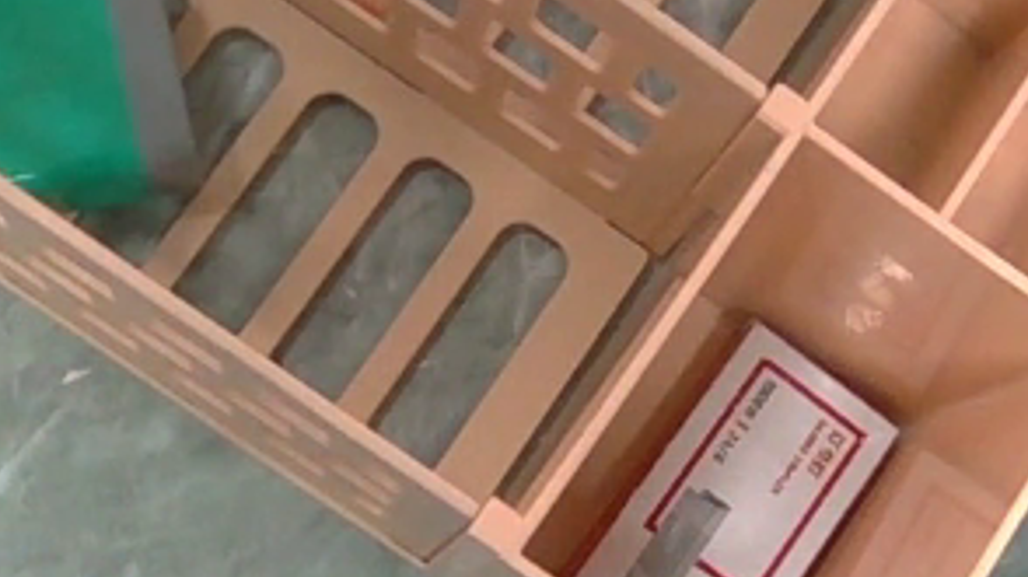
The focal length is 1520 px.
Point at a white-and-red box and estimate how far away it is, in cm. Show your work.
Pixel: (704, 554)
Edges: (661, 451), (812, 559)
Apparent span = sqrt((812 - 661)**2 + (559 - 451)**2) = 186 px
Actual span ~ 3.7 cm
Depth = focal length * actual span / apparent span = 1520 * 3.7 / 186 = 30.2 cm
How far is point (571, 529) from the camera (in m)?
0.303
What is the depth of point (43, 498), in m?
0.298
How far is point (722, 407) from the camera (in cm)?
30.2
